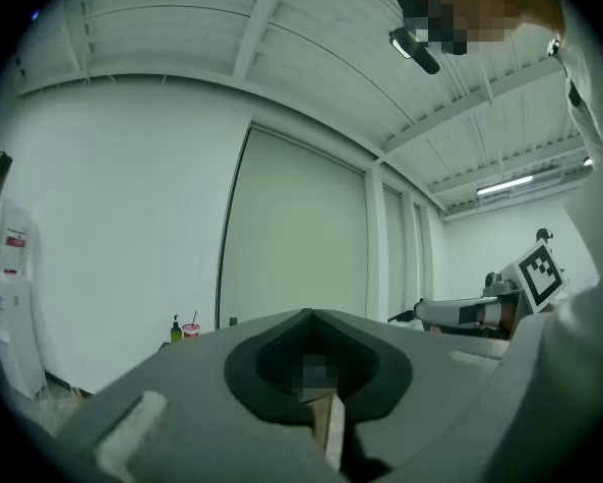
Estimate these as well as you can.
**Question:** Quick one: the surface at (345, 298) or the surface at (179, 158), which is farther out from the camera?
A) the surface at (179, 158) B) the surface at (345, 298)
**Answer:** B

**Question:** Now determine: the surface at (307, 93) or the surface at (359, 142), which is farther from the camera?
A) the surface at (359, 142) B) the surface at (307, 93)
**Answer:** A

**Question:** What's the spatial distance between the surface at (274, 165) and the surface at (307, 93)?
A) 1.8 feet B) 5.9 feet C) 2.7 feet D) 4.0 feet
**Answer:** C

